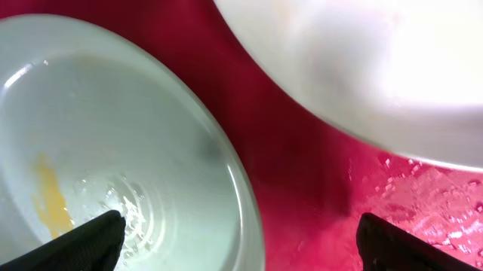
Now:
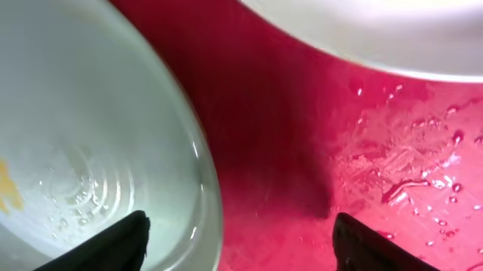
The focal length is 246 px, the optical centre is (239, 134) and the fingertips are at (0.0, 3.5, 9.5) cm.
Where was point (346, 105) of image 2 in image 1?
[374, 173]
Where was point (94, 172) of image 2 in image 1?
[142, 208]
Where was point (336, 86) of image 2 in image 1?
[365, 158]
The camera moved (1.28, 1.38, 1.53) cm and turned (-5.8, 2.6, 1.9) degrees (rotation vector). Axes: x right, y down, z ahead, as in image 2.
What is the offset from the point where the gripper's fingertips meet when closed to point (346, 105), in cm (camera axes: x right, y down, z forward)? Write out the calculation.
Same point in image 1: (374, 173)
Lens distortion: small
Without the rotation = (374, 173) rotated by (5.8, -2.6, -1.9) degrees = (359, 143)
Shift in y = 143 − 105 = 38 px
Pixels from centre = 143 − 134 = 9 px
Depth = (focal length × move down − pixels from centre × move ahead) ÷ shift = (246 × 1.38 − 9 × 1.53) ÷ 38 = (339.48 − 13.77) ÷ 38 = 325.71 ÷ 38 = 8.6 cm
Right of the camera = (x − centre x) × depth ÷ focal length = (346 − 239) × 8.6 ÷ 246 = 3.7 cm
Down from the camera = (y − centre y) × depth ÷ focal length = (105 − 134) × 8.6 ÷ 246 = -1.0 cm
From the fingertips = (right, down, depth) − fingertips = (3.7, -1.0, 8.6) − (0.0, 3.5, 9.5) = (3.7, -4.5, -0.9) cm
Is that point where the fingertips would close? no
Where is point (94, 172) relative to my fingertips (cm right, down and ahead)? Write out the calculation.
Same point in image 1: (142, 208)
Lens distortion: small
Without the rotation = (142, 208) rotated by (5.8, -2.6, -1.9) degrees = (134, 186)
Shift in x = 134 − 94 = 40 px
Pixels from centre = 134 − 239 = -105 px
Depth = (focal length × move right − pixels from centre × move ahead) ÷ shift = (246 × 1.28 − (-105) × 1.53) ÷ 40 = (314.88 − (-160.65)) ÷ 40 = 475.53 ÷ 40 = 11.9 cm
Right of the camera = (x − centre x) × depth ÷ focal length = (94 − 239) × 11.9 ÷ 246 = -7.0 cm
Down from the camera = (y − centre y) × depth ÷ focal length = (172 − 134) × 11.9 ÷ 246 = 1.8 cm
From the fingertips = (right, down, depth) − fingertips = (-7.0, 1.8, 11.9) − (0.0, 3.5, 9.5) = (-7.0, -1.7, 2.4) cm
Is that point where the fingertips would close? no
